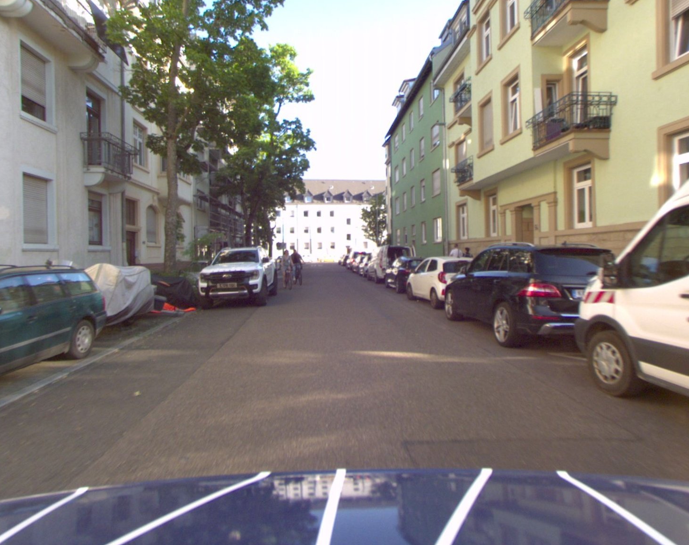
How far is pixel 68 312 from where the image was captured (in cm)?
647

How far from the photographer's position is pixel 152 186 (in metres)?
19.4

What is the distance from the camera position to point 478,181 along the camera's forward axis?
56.4 feet

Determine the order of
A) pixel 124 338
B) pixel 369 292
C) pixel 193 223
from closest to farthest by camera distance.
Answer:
pixel 124 338 < pixel 369 292 < pixel 193 223

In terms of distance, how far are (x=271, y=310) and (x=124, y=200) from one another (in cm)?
816

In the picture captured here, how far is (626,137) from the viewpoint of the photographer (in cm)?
1029

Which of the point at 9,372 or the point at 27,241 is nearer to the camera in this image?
the point at 9,372

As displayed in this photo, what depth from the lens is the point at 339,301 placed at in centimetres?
1482

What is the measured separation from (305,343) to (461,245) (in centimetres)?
1607

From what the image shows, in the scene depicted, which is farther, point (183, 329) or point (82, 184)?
point (82, 184)

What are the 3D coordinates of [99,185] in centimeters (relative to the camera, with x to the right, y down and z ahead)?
(-790, -281, 1367)

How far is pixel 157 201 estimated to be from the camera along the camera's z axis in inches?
785

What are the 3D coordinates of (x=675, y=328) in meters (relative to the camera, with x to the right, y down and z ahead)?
(2.89, 0.48, 3.80)

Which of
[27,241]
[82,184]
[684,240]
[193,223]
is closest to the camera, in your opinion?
[684,240]

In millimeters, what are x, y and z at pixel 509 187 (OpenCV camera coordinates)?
(6326, -3291, 16489)

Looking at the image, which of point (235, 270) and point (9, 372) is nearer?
point (9, 372)

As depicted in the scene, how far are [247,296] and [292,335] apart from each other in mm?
3937

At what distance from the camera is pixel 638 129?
32.5 feet

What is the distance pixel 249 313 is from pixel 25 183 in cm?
682

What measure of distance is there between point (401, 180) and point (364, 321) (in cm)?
2951

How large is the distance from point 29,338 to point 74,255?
28.5 ft

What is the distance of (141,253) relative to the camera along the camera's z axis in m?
18.2

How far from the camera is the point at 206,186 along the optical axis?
93.9 feet
